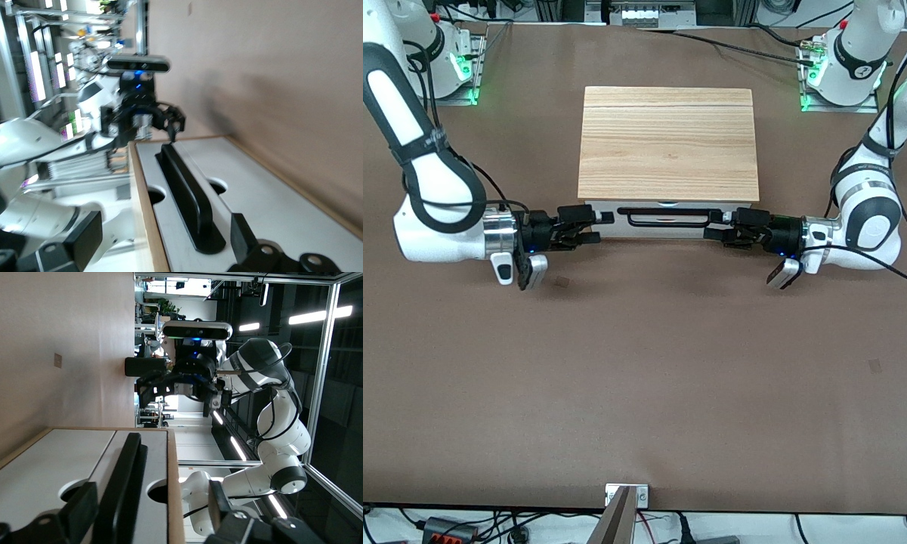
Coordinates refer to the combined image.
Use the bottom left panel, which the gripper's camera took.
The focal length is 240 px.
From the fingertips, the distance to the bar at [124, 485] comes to 30 mm.
